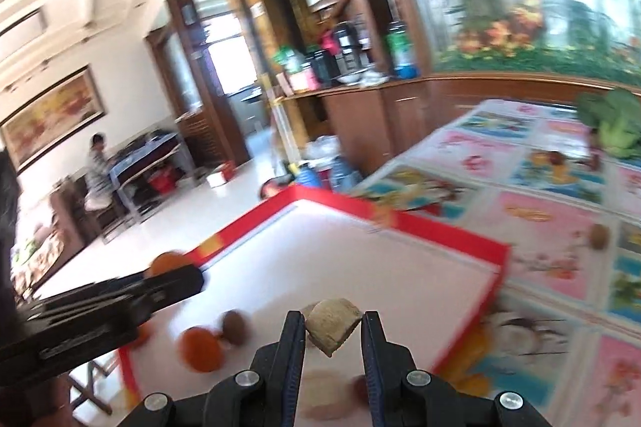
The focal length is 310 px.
will need to grip the beige chunk at [331, 320], how wide is it
Report lengths in millimeters.
Answer: 21
